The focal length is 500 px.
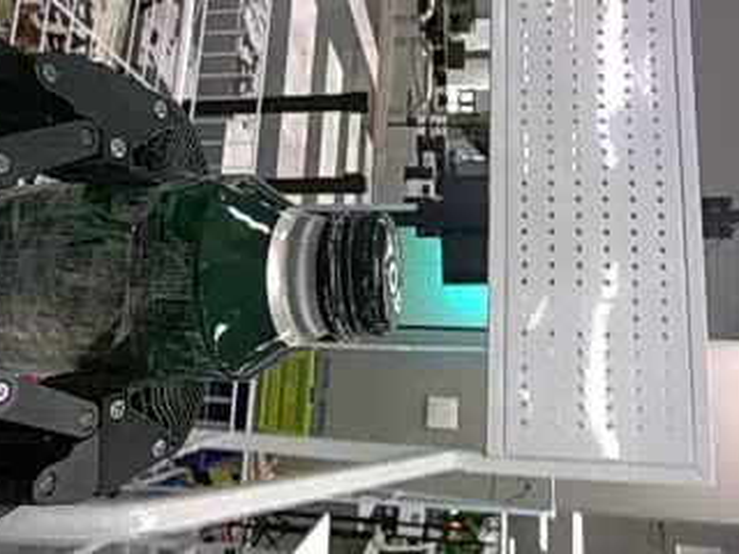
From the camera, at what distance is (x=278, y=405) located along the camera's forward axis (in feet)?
6.05

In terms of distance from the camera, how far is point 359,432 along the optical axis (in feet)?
6.93

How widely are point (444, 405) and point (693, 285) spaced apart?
5.557 feet

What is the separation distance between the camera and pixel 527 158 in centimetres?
48.1

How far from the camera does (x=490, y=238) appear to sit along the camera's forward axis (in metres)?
0.47

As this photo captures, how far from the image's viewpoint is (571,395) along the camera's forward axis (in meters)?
0.44

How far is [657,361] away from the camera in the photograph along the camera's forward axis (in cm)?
43.4

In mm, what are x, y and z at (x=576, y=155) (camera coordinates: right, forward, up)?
(199, 475, 117)

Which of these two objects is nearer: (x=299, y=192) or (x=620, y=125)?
(x=620, y=125)

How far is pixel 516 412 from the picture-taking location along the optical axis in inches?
17.55

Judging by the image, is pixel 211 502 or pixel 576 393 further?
pixel 576 393

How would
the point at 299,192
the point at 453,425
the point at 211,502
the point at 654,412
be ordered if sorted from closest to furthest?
the point at 211,502 → the point at 654,412 → the point at 299,192 → the point at 453,425

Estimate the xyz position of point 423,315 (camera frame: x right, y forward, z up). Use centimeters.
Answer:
(23.3, 214.6, -16.3)

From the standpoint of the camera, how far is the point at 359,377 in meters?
2.16

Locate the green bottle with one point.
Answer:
[222, 278]

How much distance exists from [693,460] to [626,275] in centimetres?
16.8

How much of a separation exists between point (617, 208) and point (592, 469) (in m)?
0.24

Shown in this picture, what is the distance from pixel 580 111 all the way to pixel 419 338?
170.7 cm
